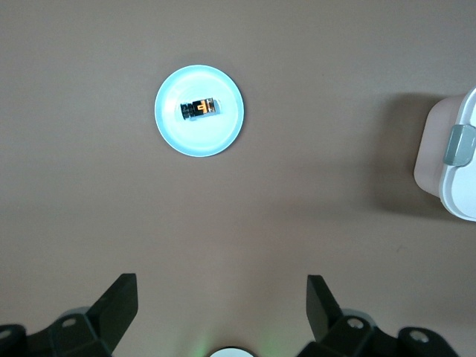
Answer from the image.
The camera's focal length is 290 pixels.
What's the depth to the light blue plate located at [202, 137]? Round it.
61 cm.
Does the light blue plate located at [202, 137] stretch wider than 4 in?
Yes.
